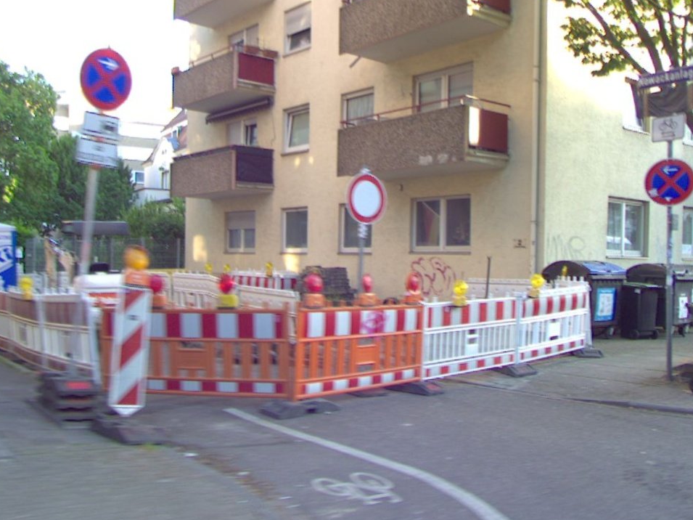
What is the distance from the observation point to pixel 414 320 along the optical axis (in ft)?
28.5

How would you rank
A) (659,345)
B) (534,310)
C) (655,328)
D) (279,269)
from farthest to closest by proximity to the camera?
(279,269), (655,328), (659,345), (534,310)

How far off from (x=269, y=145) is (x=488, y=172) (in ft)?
24.8

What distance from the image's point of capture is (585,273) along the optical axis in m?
12.3

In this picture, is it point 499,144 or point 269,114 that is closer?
point 499,144

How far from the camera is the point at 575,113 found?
15.1m

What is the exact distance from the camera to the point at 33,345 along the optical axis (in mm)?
9744

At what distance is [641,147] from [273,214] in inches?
383

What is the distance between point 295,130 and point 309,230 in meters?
3.02

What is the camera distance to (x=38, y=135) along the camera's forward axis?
46.9 meters

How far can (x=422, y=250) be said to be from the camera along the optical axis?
16850mm

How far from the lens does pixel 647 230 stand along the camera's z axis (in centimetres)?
1747

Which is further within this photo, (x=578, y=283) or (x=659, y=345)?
(x=659, y=345)

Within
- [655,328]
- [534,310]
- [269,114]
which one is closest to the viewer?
[534,310]

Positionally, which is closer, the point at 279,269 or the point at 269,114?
the point at 279,269

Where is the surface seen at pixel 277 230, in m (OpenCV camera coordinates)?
(-2.03, -0.83, 20.88)

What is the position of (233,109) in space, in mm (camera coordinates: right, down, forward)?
(-3548, -4527, 22278)

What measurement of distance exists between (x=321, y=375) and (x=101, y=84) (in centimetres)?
455

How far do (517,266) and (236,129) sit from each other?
1113cm

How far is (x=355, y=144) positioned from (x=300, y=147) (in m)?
4.00

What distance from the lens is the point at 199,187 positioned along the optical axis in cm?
2136

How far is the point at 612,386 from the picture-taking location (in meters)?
9.24

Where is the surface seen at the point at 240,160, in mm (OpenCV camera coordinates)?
(-3029, -2722, 20278)
